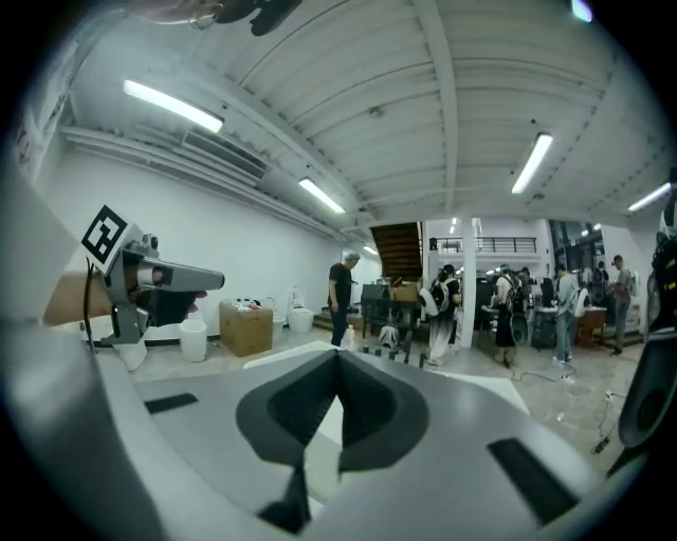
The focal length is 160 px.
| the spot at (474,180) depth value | 2.10 m. |
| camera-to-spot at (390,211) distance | 3.74 m. |
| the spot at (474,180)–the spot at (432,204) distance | 1.12 m. |
